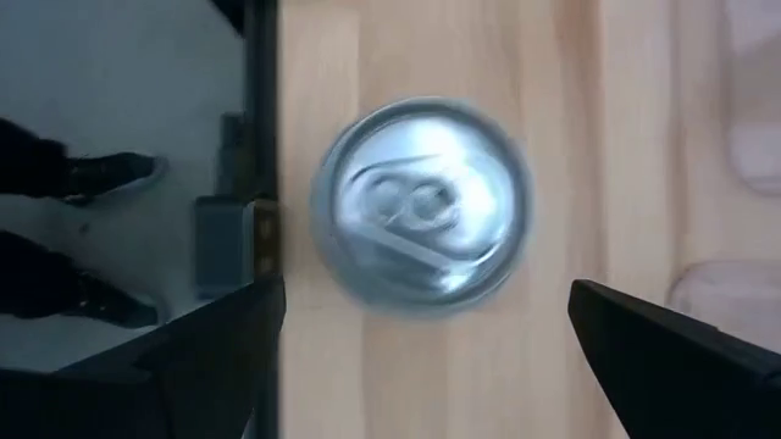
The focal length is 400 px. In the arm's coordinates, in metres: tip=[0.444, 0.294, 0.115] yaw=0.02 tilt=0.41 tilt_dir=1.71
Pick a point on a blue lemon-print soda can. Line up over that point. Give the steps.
Blue lemon-print soda can: pixel (420, 200)
Where the gripper would land: (432, 288)
Error right in the picture ≈ -0.004 m
Error up in the picture ≈ 0.023 m
Picture right, in the arm's axes = (cos(yaw), sin(yaw)) = (cos(0.02), sin(0.02)) = (1.000, 0.020)
Picture up, in the arm's axes = (-sin(yaw), cos(yaw)) = (-0.020, 1.000)
Move = error right × picture right + error up × picture up = -0.004 × (1.000, 0.020) + 0.023 × (-0.020, 1.000) = (-0.004, 0.023) m
Goal = tip + move = (0.444, 0.294) + (-0.004, 0.023) = (0.440, 0.317) m
Distance to move = √((-0.004)² + 0.023²) = 0.023 m
Already lined up (within 0.02 m)? 0.023 ≥ 0.02, so no
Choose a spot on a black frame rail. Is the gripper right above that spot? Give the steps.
Black frame rail: pixel (260, 145)
Where the gripper would land: (432, 288)
Error right in the picture ≈ -0.088 m
Error up in the picture ≈ 0.065 m
Picture right, in the arm's axes = (cos(yaw), sin(yaw)) = (cos(0.02), sin(0.02)) = (1.000, 0.020)
Picture up, in the arm's axes = (-sin(yaw), cos(yaw)) = (-0.020, 1.000)
Move = error right × picture right + error up × picture up = -0.088 × (1.000, 0.020) + 0.065 × (-0.020, 1.000) = (-0.089, 0.063) m
Goal = tip + move = (0.444, 0.294) + (-0.089, 0.063) = (0.355, 0.357) m
Distance to move = √((-0.089)² + 0.063²) = 0.109 m
Lined up (within 0.02 m)? 0.109 ≥ 0.02, so no
